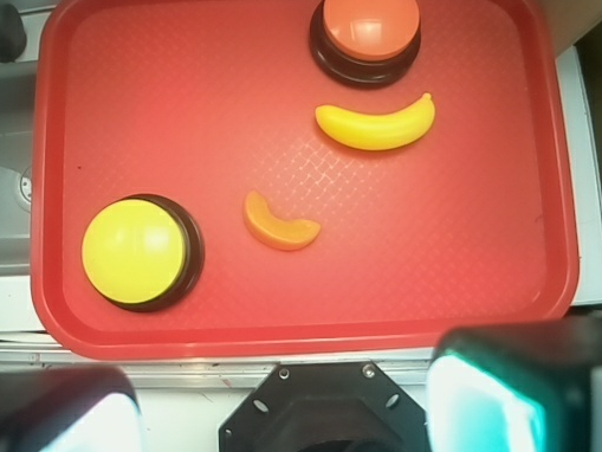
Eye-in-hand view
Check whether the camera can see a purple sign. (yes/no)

No.

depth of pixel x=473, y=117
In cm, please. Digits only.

30.8

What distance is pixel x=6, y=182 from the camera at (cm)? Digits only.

30.6

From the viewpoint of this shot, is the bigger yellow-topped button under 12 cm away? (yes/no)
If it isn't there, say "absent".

No.

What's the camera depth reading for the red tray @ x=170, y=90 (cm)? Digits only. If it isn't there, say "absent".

30.5

